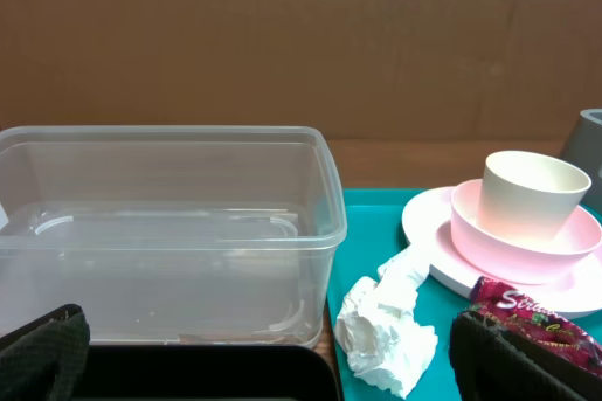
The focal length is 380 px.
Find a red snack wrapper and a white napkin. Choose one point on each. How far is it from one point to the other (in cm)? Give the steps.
Red snack wrapper: pixel (499, 301), depth: about 25.0 cm
White napkin: pixel (388, 344), depth: about 22.0 cm
Offset in the image plane: about 8.5 cm
Depth offset = 25.0 - 22.0 = 3.0 cm
Distance = sqrt(offset in the image plane^2 + depth offset^2) = sqrt(8.5^2 + 3.0^2) = 9.0 cm
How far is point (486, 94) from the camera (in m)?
0.581
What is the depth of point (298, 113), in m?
0.595
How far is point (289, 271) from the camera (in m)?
0.244
